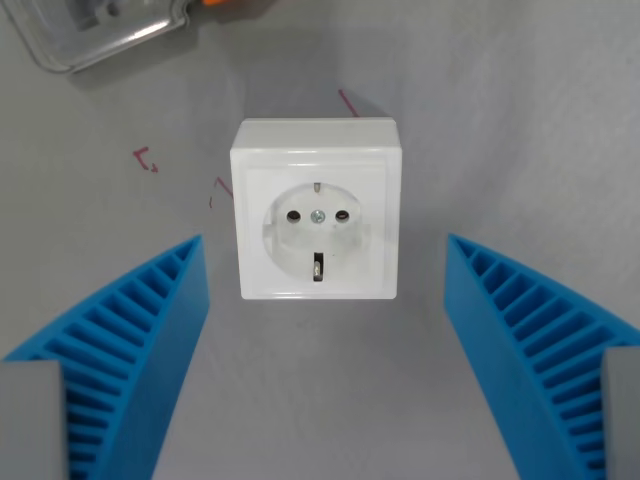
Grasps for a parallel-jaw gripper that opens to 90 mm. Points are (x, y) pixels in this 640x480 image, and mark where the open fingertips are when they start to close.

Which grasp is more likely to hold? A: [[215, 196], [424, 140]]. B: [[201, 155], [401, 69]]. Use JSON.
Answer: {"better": "A", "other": "slips"}

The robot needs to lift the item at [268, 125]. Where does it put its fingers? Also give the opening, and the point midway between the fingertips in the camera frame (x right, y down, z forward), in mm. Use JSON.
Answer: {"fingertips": [[218, 201], [419, 202]], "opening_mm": 81, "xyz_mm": [-2, -18, 244]}

